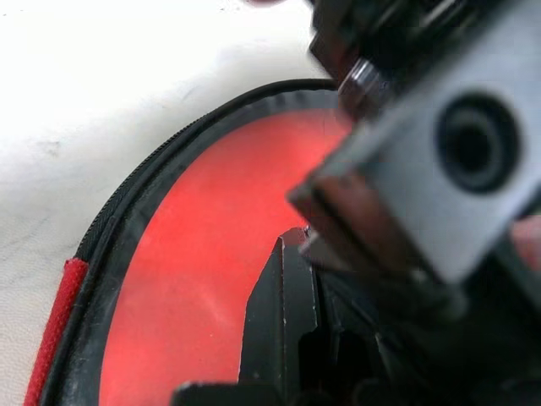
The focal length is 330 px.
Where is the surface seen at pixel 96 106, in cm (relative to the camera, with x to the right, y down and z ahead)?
(-7.9, -4.4, 15.4)

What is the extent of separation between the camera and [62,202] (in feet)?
0.409

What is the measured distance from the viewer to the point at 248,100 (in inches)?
6.27

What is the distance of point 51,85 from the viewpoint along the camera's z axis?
6.15 inches

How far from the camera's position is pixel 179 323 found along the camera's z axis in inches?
4.04

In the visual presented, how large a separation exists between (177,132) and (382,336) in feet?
0.359

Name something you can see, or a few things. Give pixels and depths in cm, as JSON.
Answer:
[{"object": "table tennis paddle", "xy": [211, 254], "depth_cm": 11.2}]

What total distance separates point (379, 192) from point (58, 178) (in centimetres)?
12.5

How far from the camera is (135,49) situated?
179 millimetres

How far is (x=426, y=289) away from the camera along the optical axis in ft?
0.209

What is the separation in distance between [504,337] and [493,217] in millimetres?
22

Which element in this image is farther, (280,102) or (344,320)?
(280,102)

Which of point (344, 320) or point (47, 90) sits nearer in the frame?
point (344, 320)

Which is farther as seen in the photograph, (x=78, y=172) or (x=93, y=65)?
(x=93, y=65)

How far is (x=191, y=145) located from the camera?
0.129m

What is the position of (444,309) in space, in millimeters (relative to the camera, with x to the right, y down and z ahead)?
(34, 20, 64)

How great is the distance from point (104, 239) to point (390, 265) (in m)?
0.087

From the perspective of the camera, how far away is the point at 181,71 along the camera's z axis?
6.86 inches
